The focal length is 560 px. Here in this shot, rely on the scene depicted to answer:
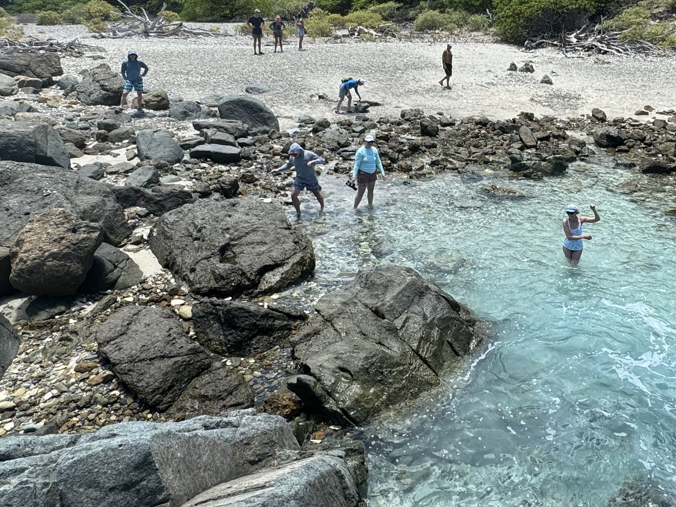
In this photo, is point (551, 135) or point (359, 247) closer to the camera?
point (359, 247)

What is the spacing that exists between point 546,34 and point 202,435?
32.6 m

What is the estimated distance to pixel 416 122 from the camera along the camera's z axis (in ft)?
60.7

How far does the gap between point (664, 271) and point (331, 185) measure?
8.13 m

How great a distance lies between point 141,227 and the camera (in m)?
12.0

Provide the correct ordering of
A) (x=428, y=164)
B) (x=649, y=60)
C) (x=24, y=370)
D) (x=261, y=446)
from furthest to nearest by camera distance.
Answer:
(x=649, y=60) > (x=428, y=164) > (x=24, y=370) > (x=261, y=446)

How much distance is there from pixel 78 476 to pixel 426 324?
190 inches

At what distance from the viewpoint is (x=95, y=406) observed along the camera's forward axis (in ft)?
26.0

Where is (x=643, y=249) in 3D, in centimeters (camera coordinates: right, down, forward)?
(648, -4, 1107)

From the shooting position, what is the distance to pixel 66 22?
4724 cm

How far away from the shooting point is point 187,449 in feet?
17.4

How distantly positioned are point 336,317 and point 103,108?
14494mm

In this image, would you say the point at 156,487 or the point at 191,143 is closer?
the point at 156,487

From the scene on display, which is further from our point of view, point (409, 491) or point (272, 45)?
point (272, 45)

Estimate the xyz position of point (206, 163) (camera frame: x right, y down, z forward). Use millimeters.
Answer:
(-3185, -2451, 15443)

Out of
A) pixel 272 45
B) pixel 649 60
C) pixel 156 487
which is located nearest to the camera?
pixel 156 487

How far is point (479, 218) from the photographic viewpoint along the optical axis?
1281 centimetres

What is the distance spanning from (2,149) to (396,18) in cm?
3568

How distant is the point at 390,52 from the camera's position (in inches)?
1171

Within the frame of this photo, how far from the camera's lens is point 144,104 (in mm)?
19613

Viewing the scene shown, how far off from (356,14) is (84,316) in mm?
37240

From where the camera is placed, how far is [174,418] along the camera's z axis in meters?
7.67

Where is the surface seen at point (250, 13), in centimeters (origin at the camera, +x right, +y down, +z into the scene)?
(-697, -1998, 4649)
